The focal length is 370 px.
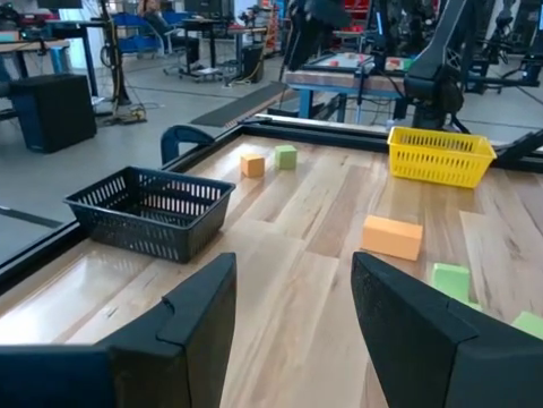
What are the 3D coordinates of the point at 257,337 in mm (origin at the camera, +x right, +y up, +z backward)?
(-11, -107, -293)

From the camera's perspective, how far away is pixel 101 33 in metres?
4.683

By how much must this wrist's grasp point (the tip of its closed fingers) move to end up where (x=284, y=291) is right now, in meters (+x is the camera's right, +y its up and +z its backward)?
(0.004, -0.062, -0.232)

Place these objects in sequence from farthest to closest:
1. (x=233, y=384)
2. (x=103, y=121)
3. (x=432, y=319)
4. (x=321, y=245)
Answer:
(x=103, y=121)
(x=321, y=245)
(x=233, y=384)
(x=432, y=319)

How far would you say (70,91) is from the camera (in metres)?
3.526

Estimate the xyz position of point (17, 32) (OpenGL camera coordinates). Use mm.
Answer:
(-2347, 1584, -3329)

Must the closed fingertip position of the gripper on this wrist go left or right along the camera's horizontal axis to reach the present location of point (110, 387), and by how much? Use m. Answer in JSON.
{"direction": "left", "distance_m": 0.024}

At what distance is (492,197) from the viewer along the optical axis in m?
0.542

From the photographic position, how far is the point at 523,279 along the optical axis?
369 millimetres

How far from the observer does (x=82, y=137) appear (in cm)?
375.2

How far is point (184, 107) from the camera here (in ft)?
16.626

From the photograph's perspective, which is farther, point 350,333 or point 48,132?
point 48,132

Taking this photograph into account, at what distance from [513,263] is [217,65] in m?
5.625

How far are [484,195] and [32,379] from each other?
618 millimetres

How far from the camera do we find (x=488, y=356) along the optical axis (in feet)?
0.170

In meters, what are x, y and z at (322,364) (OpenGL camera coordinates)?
(0.038, -0.119, -0.271)

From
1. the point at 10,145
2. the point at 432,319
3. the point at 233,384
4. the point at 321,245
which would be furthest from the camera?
the point at 10,145

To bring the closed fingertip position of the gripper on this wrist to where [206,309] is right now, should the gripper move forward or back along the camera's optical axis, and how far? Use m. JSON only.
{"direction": "back", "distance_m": 0.040}

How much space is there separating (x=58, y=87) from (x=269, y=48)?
9.925ft

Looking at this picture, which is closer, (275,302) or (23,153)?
(275,302)

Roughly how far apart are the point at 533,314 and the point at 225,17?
5342 mm

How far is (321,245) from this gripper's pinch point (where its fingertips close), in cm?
31.1

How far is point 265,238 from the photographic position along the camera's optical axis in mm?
424

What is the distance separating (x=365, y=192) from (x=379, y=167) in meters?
0.115

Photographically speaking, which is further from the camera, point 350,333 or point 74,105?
point 74,105

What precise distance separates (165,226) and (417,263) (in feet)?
0.863

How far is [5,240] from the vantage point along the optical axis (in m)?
2.161
